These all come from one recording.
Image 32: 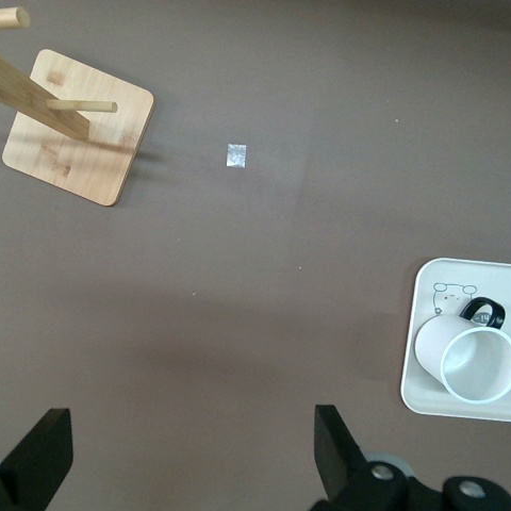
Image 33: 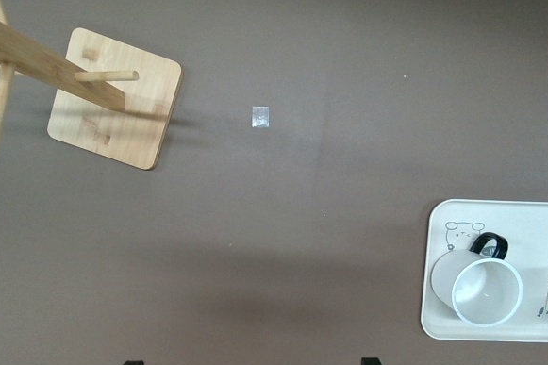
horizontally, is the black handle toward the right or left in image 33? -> Right.
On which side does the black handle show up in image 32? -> Right.
